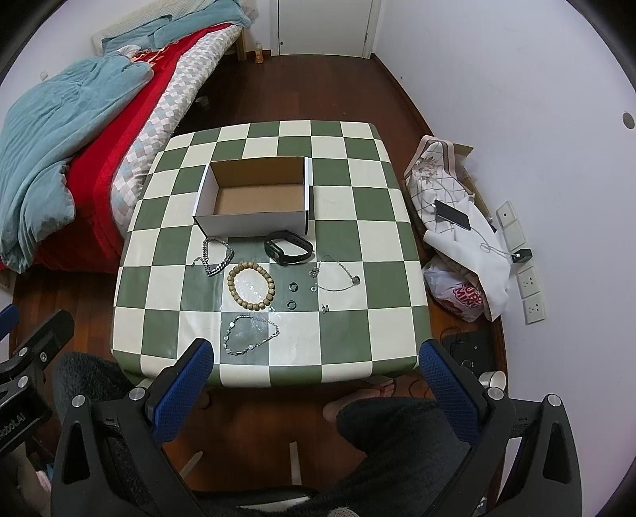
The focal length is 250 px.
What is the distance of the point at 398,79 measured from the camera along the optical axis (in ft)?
4.436

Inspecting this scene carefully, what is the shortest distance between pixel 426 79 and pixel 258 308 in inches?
60.45

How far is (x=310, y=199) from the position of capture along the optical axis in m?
0.443

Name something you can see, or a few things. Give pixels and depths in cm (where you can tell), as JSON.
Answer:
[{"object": "small charm", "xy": [325, 309], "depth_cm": 36.8}, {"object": "heavy silver curb-link chain", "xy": [217, 257]}]

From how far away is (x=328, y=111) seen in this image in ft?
4.087

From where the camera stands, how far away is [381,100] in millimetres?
1357

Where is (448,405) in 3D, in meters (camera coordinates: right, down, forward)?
(0.051, 0.053, 0.075)

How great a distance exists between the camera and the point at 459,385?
71 millimetres

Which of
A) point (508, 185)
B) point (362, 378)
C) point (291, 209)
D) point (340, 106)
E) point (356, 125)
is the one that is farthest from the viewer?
point (340, 106)

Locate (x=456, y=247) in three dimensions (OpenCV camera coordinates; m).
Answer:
(0.431, -0.070, 0.668)

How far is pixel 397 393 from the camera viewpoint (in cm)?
75.8

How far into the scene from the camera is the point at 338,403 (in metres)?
0.644

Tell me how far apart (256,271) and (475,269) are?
1.990 ft

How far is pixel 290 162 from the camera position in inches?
15.81

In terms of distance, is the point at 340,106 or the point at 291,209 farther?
the point at 340,106

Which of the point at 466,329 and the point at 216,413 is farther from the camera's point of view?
the point at 466,329

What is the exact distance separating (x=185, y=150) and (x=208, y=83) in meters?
1.576

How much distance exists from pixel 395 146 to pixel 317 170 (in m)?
0.940
